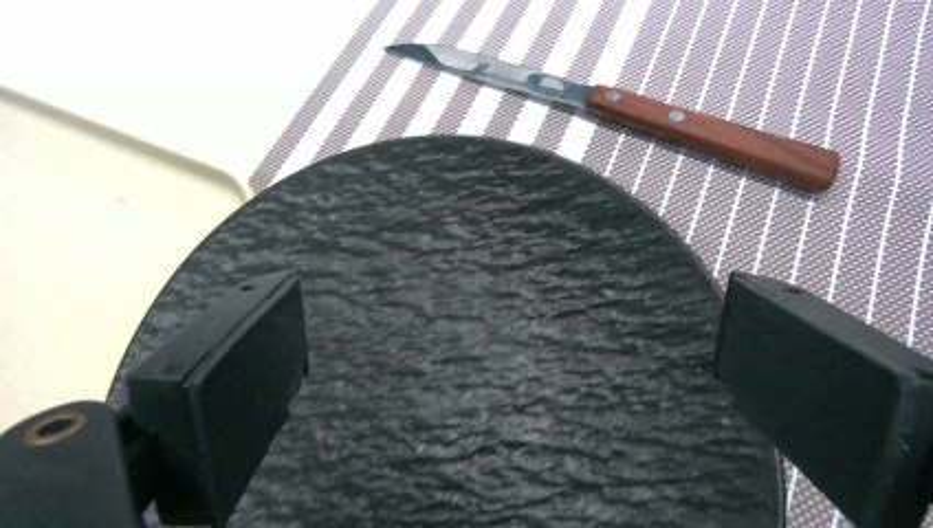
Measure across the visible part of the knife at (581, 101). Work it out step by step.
Actual span ≈ 20.5 cm
Edge pixels: (391, 46), (835, 176)
Span in the image = sqrt((835 - 391)^2 + (176 - 46)^2) = 463 px
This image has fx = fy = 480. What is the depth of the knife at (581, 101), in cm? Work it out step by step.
Distance from the camera = focal length * actual span / span in the image = 480 * 20.5 / 463 = 21.3 cm
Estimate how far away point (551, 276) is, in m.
0.169
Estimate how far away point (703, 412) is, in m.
0.141
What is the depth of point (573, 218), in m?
0.172
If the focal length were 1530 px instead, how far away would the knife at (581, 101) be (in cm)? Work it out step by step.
Distance from the camera = focal length * actual span / span in the image = 1530 * 20.5 / 463 = 67.7 cm
